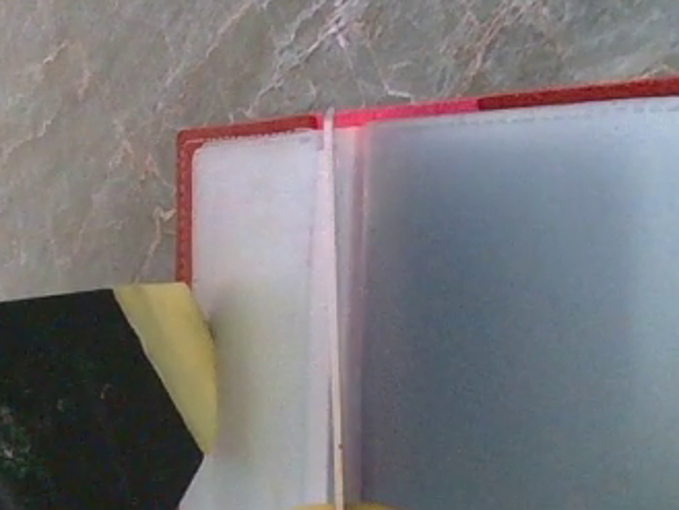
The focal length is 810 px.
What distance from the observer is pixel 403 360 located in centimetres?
13.1

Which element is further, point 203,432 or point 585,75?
point 203,432

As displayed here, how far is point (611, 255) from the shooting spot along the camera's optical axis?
0.332 feet

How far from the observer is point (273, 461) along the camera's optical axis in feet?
0.529

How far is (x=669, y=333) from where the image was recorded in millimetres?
95

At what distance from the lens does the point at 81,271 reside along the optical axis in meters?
0.264

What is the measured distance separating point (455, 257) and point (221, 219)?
68 mm

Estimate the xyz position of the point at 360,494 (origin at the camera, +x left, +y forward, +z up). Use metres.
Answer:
(-0.004, 0.141, -0.042)

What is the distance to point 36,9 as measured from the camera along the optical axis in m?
0.287

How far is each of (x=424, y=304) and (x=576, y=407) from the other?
0.101ft

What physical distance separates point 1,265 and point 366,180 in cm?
25.0

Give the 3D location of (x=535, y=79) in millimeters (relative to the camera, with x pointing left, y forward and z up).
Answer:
(-28, 115, 25)

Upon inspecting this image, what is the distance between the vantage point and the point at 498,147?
115 millimetres

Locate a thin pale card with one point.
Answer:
(337,349)

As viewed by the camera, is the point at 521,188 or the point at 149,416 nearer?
the point at 521,188

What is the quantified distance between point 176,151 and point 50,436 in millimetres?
91

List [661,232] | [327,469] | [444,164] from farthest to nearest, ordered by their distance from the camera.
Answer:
[327,469] > [444,164] > [661,232]

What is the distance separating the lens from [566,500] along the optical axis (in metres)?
0.107
